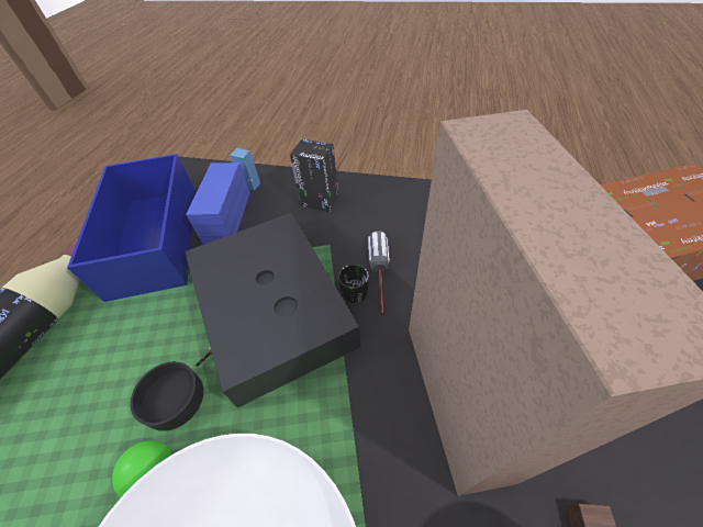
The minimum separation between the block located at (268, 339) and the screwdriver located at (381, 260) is 0.033 metres.
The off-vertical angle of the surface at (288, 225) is 90 degrees.
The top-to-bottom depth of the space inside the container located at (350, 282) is 0.024 metres.
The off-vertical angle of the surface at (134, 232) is 90 degrees.
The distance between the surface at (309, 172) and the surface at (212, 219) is 0.124 metres.
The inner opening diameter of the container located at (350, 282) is 0.028 metres.
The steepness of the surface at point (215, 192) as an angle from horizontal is 0 degrees.
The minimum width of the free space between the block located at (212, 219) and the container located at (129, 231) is 0.015 metres.
